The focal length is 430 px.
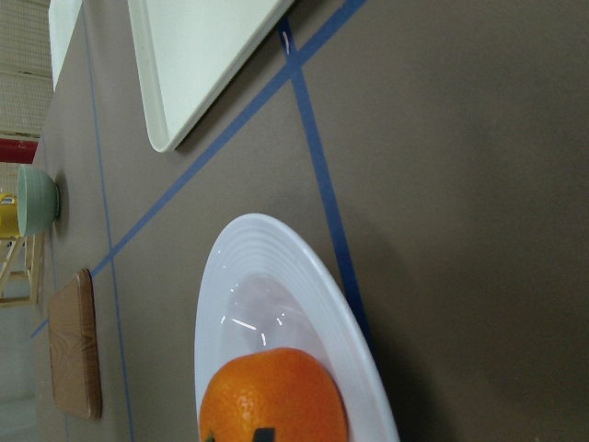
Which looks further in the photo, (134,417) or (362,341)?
(134,417)

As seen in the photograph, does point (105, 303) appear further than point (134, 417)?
Yes

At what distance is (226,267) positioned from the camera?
0.821ft

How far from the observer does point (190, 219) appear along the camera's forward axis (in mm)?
363

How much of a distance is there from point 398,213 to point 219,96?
186 mm

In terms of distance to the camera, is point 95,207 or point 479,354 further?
point 95,207

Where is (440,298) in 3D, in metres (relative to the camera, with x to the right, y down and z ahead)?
(0.061, 0.033, 0.179)

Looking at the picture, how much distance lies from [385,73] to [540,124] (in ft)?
0.250

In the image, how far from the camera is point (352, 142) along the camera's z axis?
0.707 feet

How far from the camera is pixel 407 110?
0.622ft

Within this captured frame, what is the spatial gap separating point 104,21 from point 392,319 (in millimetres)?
552

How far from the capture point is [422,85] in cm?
18.3

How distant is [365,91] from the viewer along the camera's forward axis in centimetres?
20.8

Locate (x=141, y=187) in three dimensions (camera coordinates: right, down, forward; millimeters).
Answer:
(-165, -34, 455)

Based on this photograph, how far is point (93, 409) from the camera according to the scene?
23.33 inches

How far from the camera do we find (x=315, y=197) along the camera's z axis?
0.239 m

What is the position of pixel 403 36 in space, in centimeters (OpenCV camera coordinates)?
(4.8, -8.2, 19.0)

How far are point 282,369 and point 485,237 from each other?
97 mm

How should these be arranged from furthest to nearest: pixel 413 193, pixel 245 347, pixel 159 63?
pixel 159 63 > pixel 245 347 > pixel 413 193

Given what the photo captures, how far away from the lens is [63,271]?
2.581 ft

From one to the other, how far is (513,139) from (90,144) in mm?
601

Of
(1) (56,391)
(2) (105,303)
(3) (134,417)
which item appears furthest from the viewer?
(1) (56,391)

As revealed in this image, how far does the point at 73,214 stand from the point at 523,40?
0.728m
